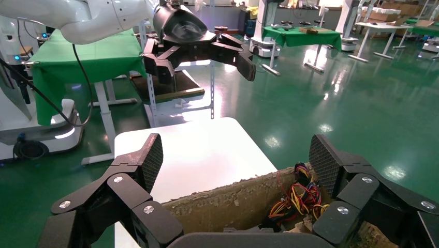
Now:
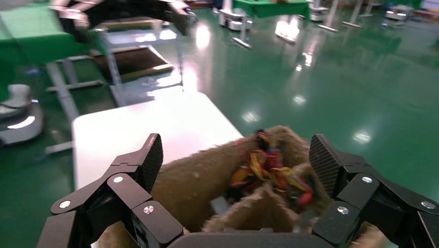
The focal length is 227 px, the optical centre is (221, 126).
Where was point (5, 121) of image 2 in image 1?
[51, 131]
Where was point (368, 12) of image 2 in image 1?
[401, 43]
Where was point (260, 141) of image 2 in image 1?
[299, 175]
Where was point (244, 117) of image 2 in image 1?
[268, 142]
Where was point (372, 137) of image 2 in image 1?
[407, 174]
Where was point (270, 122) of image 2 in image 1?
[295, 149]
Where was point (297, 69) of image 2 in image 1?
[325, 97]
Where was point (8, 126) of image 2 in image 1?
[55, 136]
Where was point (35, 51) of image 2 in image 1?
[88, 73]
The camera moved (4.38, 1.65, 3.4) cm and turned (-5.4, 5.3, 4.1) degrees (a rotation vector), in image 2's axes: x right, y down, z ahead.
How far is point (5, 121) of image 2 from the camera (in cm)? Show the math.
In image 1: (51, 131)
Lens distortion: small
Without the rotation = (51, 131) rotated by (5.4, -5.3, -4.1) degrees = (16, 123)
Parallax in x = 16 - 5 = 11 px
Pixels from centre = 16 - 221 = -205 px
Depth = (focal length · move right - pixels from centre · move ahead) / parallax = (227 · 4.38 - (-205) · 3.4) / 11 = (994.26 - (-697)) / 11 = 1691.26 / 11 = 153.8 cm
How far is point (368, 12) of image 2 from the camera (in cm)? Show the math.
In image 1: (401, 43)
Lens distortion: small
Without the rotation = (401, 43) rotated by (5.4, -5.3, -4.1) degrees = (369, 12)
Parallax in x = 369 - 368 = 1 px, too small to triangulate
Estimated depth ≈ 617.8 cm
